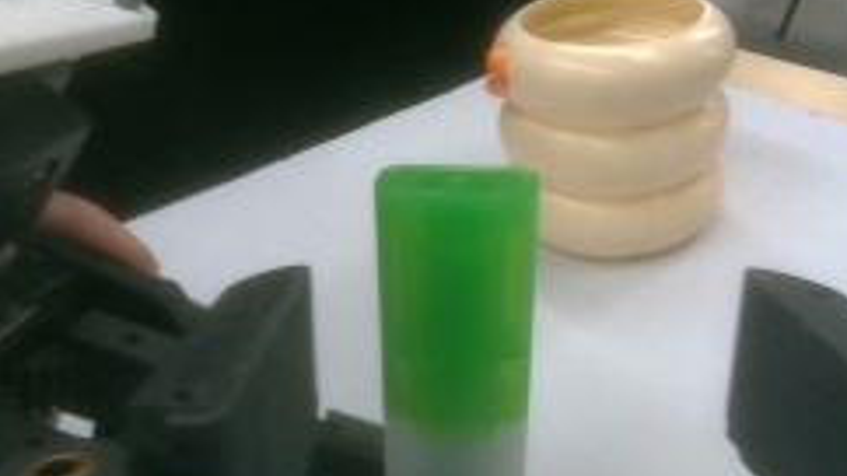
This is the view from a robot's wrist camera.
**Question:** Before I go further, how long is the green cap? Measure in cm.
**Answer:** 4.3 cm

**Question:** Does the green cap fit in 5 cm of space side to side?
**Answer:** yes

**Question:** What's the depth to the green cap? Measure in cm.
**Answer:** 11.1 cm

